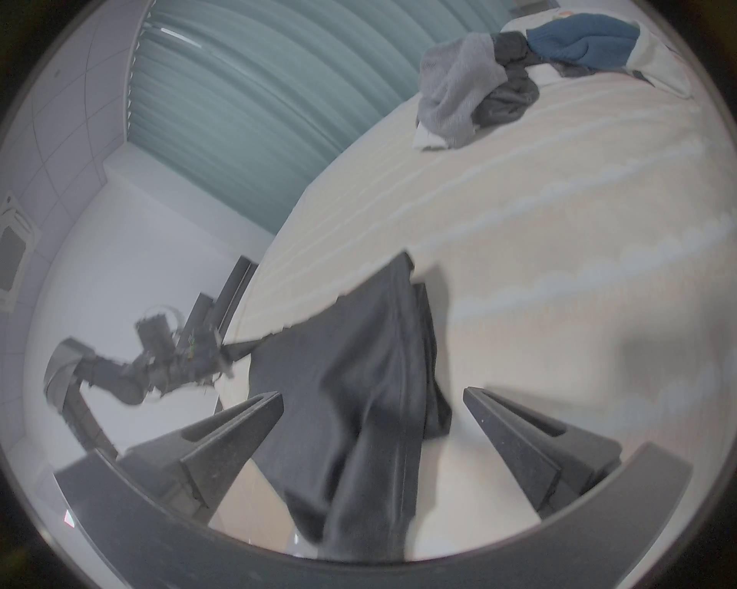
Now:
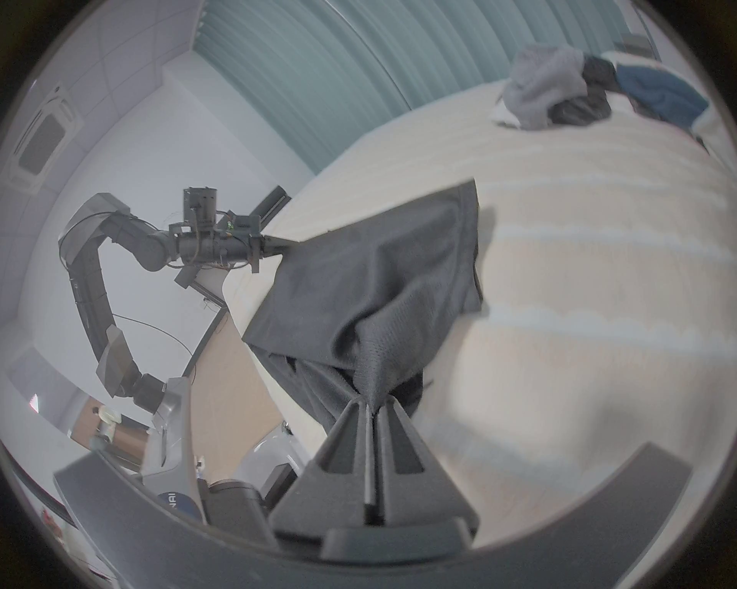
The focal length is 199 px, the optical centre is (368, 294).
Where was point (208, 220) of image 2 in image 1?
[167, 347]
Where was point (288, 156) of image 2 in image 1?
[244, 225]
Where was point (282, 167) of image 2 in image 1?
[240, 237]
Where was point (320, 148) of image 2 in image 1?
[271, 210]
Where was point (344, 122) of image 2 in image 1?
[286, 180]
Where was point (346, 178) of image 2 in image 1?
[296, 246]
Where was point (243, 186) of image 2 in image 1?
[208, 265]
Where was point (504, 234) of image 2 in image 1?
[461, 315]
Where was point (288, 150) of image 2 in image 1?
[242, 220]
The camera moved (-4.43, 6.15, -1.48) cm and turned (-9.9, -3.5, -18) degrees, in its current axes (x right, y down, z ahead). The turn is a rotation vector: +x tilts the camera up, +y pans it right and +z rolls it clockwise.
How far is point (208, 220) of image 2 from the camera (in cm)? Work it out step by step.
Match in image 1: (167, 347)
Lens distortion: too large to triangulate
Estimated depth ~ 24.6 cm
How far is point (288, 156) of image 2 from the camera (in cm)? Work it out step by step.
Match in image 1: (244, 225)
Lens distortion: too large to triangulate
Estimated depth ~ 207.9 cm
